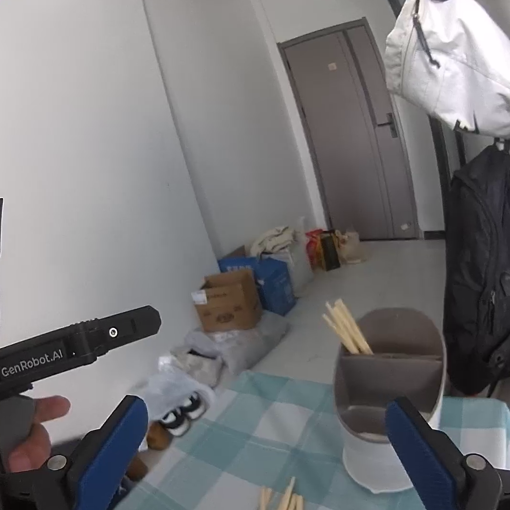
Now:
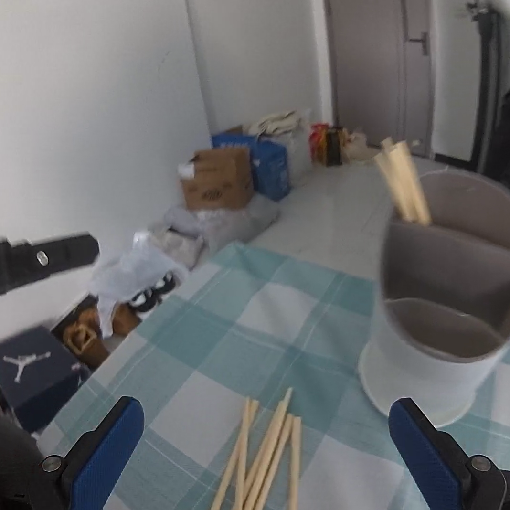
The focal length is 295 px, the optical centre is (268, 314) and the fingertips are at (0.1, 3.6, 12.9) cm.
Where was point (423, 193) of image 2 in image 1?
[360, 332]
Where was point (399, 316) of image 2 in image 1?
[348, 422]
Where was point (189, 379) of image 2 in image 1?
[220, 478]
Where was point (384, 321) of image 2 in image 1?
[341, 426]
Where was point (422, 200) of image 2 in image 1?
[360, 337]
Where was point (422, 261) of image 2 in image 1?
[368, 378]
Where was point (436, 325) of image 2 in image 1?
[381, 420]
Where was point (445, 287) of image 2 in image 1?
[389, 390]
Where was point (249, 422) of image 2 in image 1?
[265, 503]
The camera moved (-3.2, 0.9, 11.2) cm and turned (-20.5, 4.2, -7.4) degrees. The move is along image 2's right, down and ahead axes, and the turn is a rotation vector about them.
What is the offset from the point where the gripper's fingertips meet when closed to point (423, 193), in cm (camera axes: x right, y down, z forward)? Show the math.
In image 1: (360, 332)
Lens distortion: too large to triangulate
Depth ≈ 18.0 cm
Right of the camera ≈ 11.3 cm
Down from the camera ≈ -8.8 cm
From the fingertips = (right, down, depth) - fingertips = (11.3, -8.8, 18.0) - (0.1, 3.6, 12.9) = (11.2, -12.4, 5.1) cm
Would the fingertips close on that exact spot? no
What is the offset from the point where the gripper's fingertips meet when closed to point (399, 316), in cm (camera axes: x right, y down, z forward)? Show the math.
In image 1: (348, 422)
Lens distortion: small
Corrected for the turn = (348, 422) rotated by (20.5, -4.2, 7.4) degrees = (314, 319)
Disparity in x = 314 - 399 = -85 px
Pixels from centre = 314 - 268 = 46 px
Depth = (focal length * move right - pixels from centre * move ahead) / disparity = (295 * (-3.2) - 46 * 11.2) / (-85) = (-944 - 515.2) / (-85) = -1459.2 / (-85) = 17.2 cm
Right of the camera ≈ 8.3 cm
Down from the camera ≈ 0.1 cm
From the fingertips = (right, down, depth) - fingertips = (8.3, 0.1, 17.2) - (0.1, 3.6, 12.9) = (8.2, -3.5, 4.3) cm
Would the fingertips close on that exact spot? no
